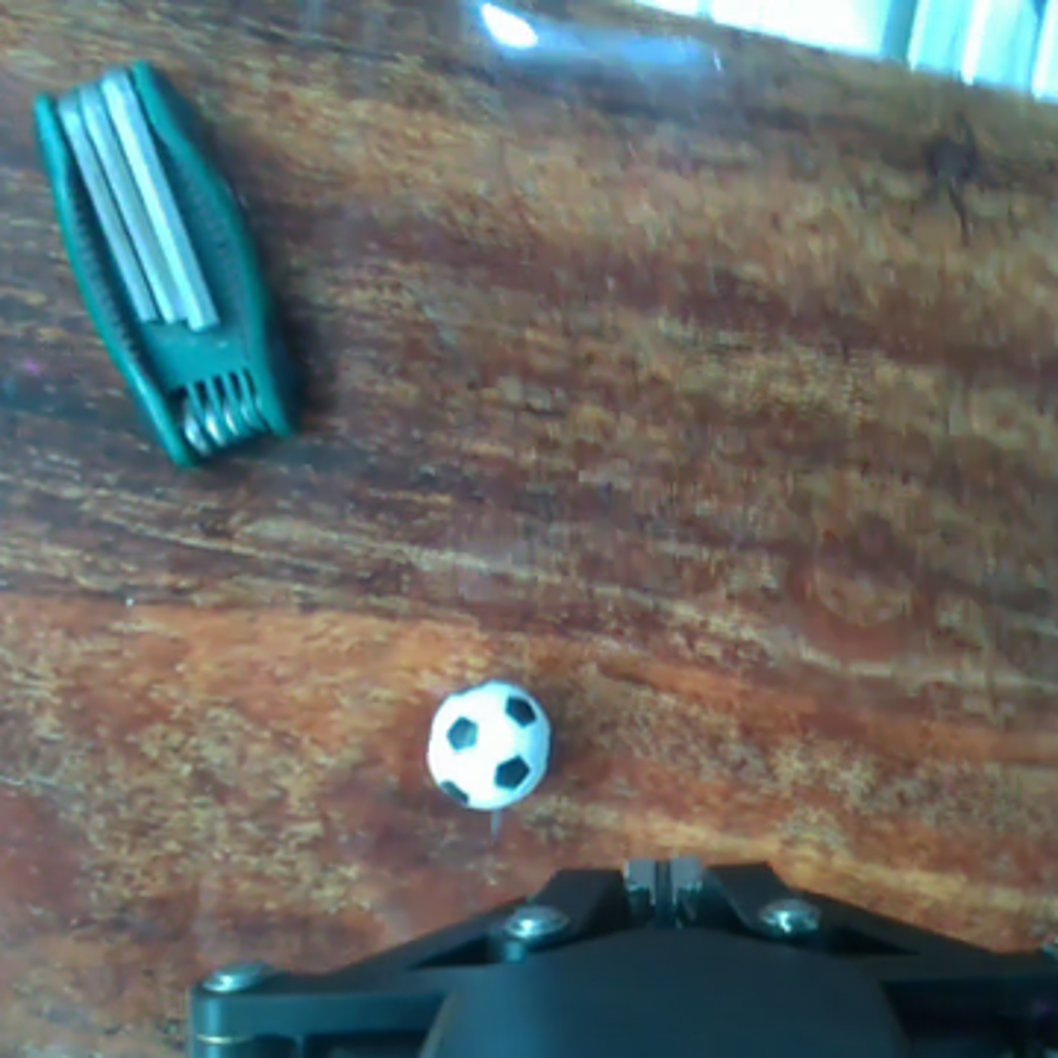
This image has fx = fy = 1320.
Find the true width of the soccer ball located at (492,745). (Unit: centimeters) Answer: 3.3 centimeters
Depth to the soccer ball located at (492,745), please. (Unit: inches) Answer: 14.4 inches
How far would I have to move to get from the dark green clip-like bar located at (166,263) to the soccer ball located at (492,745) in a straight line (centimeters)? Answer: 16.3 centimeters
